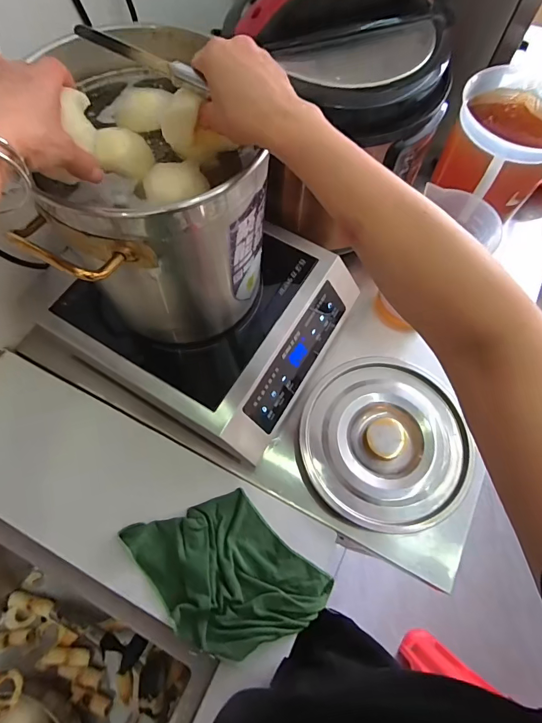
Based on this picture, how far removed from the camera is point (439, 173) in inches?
26.95

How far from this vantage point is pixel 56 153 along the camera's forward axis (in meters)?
0.285

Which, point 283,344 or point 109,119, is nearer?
point 109,119

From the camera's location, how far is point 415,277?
0.877ft

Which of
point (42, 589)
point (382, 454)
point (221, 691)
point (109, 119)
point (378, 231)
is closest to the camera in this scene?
point (378, 231)

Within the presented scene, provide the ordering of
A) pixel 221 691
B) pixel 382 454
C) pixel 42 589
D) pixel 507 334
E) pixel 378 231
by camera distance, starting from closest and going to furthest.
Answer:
1. pixel 507 334
2. pixel 378 231
3. pixel 221 691
4. pixel 382 454
5. pixel 42 589

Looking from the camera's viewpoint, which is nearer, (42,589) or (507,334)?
(507,334)

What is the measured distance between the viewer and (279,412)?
574 mm

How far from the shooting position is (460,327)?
0.845 ft

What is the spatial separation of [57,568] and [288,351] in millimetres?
448

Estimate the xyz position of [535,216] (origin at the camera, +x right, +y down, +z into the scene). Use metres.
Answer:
(0.546, -0.300, 0.790)

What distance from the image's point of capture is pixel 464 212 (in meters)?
0.618

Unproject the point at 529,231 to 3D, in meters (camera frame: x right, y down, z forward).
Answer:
(0.538, -0.270, 0.797)

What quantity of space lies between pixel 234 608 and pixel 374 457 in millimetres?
288

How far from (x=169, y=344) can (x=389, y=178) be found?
0.453 metres

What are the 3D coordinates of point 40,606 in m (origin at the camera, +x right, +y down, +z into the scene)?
(-0.394, 0.418, 0.654)

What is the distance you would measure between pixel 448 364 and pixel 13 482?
57.8 cm

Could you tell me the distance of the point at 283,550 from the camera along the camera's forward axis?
538 millimetres

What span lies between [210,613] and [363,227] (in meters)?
0.498

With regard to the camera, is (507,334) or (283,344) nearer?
(507,334)

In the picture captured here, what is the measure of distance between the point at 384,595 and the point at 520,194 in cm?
113.7

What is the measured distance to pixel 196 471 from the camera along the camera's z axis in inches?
25.96

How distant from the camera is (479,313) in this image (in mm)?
247
